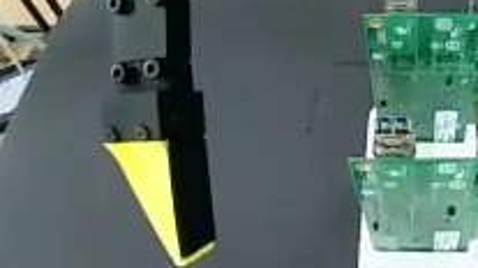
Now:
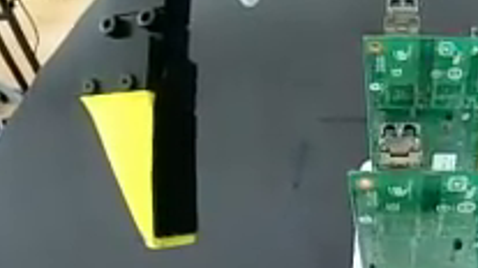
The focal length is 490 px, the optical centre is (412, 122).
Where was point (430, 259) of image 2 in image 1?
[427, 220]
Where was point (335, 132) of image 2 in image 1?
[346, 78]
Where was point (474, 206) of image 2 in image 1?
[464, 184]
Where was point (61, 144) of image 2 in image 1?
[84, 102]
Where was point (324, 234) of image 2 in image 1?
[336, 181]
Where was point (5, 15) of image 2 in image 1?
out of view
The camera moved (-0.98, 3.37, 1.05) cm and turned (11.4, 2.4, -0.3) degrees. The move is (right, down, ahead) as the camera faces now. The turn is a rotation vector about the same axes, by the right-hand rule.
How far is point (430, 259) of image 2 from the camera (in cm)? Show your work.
Match in image 1: (427, 220)
Lens distortion: small
Corrected for the turn = (427, 220) rotated by (-11.4, -2.4, 0.3) degrees = (406, 327)
Shift in y = 327 - 259 = 68 px
Pixels from centre = 327 - 122 = 205 px
Depth = (focal length · move down - pixels from centre · move ahead) / shift = (490 · 3.37 - 205 · 1.05) / 68 = (1651.3 - 215.25) / 68 = 1436.05 / 68 = 21.1 cm
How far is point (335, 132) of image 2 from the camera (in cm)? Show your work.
Match in image 1: (346, 78)
Lens distortion: small
Corrected for the turn = (346, 78) rotated by (-11.4, -2.4, 0.3) degrees = (325, 175)
Shift in y = 175 - 132 = 43 px
Pixels from centre = 175 - 122 = 53 px
Depth = (focal length · move down - pixels from centre · move ahead) / shift = (490 · 3.37 - 53 · 1.05) / 43 = (1651.3 - 55.65) / 43 = 1595.65 / 43 = 37.1 cm
